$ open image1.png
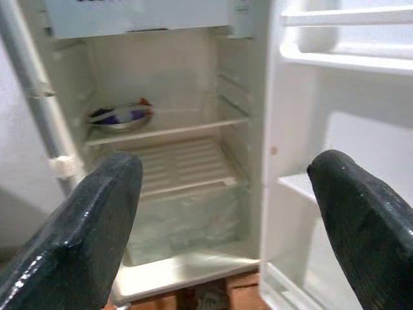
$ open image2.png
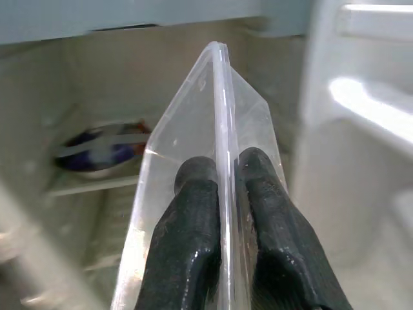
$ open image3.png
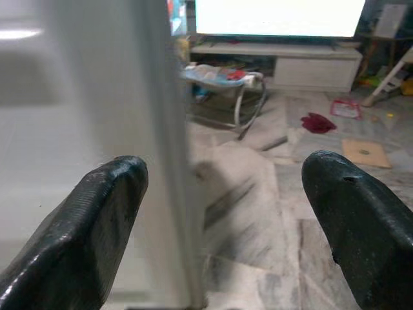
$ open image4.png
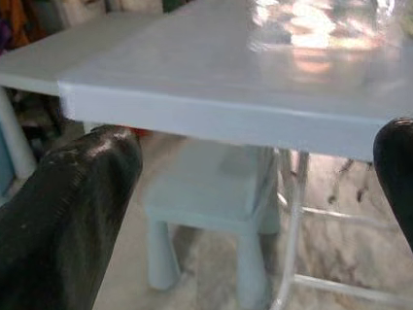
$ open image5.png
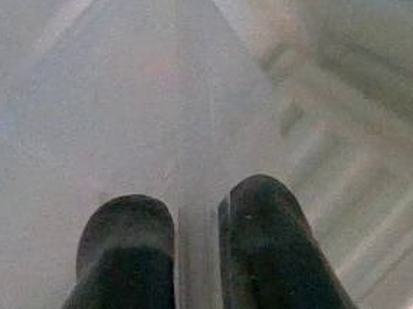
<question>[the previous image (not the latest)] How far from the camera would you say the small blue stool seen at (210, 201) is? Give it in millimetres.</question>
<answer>Close to 909 mm.</answer>
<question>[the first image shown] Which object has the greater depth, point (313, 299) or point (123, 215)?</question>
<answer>Looks like point (313, 299).</answer>
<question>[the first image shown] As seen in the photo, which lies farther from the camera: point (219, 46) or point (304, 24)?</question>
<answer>Looks like point (219, 46).</answer>
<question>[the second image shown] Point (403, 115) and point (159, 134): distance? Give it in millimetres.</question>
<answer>Somewhere around 193 mm.</answer>
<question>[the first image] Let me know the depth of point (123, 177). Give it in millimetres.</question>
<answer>About 78 mm.</answer>
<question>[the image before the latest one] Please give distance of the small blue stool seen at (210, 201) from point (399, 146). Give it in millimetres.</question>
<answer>About 829 mm.</answer>
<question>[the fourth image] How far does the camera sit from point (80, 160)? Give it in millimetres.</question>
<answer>I'd say 76 mm.</answer>
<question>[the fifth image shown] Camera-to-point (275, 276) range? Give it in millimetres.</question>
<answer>70 mm.</answer>
